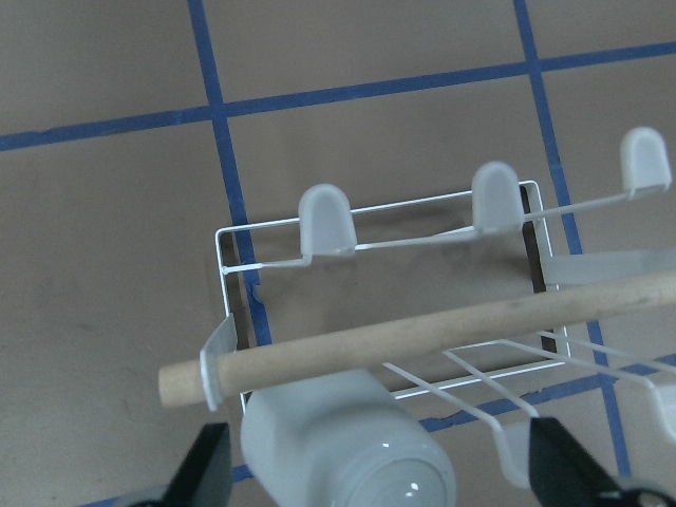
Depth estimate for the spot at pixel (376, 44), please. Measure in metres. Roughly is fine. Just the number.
0.36
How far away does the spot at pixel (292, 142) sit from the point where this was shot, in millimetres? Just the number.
342
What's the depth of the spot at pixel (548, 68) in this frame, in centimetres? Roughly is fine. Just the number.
37
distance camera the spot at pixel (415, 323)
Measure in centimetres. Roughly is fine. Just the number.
17
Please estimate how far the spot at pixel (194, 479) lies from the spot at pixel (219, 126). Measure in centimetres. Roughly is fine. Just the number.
27
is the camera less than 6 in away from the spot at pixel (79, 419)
no
